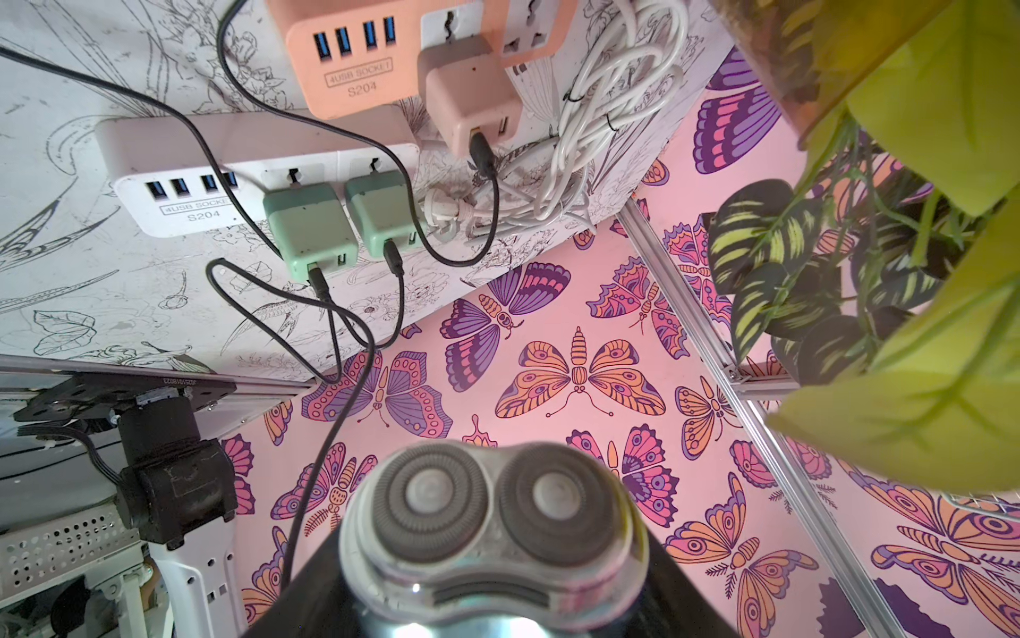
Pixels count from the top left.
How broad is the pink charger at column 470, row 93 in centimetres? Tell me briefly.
4.5 centimetres, roughly.
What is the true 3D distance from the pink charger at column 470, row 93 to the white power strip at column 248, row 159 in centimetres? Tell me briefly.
12.1 centimetres
